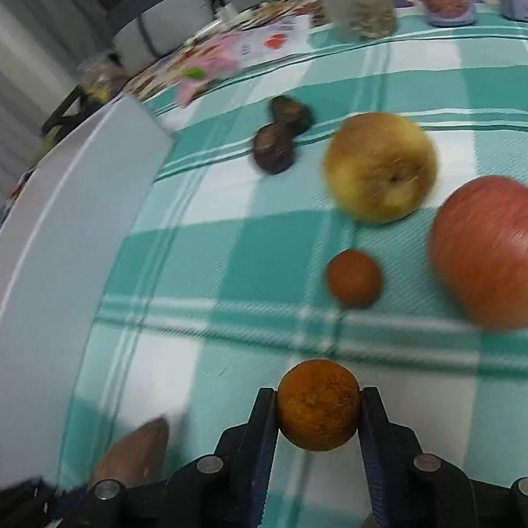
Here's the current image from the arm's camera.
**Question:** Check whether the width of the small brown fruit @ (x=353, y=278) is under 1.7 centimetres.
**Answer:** nope

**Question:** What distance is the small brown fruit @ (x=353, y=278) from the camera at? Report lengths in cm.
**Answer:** roughly 17.2 centimetres

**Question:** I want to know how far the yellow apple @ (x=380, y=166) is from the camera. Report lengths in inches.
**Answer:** roughly 6.3 inches

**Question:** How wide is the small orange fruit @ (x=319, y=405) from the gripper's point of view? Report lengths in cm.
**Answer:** roughly 2.9 centimetres

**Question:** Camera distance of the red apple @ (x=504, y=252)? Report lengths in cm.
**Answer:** roughly 10.9 centimetres

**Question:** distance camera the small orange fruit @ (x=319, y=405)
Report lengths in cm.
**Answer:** roughly 11.3 centimetres

